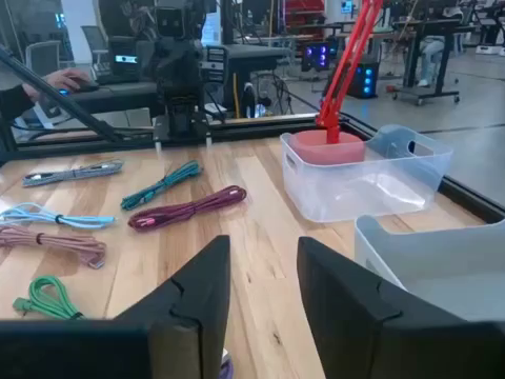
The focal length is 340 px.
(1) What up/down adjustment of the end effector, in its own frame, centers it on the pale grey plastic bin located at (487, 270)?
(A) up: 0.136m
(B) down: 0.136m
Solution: B
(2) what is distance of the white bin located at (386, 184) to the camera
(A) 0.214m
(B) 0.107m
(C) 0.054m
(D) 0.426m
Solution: D
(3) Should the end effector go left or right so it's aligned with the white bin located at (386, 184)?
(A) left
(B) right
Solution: B
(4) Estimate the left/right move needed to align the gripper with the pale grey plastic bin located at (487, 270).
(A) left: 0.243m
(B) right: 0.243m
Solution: B
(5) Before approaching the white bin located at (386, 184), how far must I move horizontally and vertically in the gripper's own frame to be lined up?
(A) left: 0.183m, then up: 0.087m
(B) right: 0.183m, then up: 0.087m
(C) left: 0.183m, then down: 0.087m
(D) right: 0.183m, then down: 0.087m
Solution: D
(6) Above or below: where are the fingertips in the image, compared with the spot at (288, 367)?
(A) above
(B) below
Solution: A
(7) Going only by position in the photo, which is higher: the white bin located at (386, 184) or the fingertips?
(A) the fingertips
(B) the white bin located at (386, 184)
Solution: B
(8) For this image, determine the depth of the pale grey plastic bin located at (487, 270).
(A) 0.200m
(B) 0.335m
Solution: B
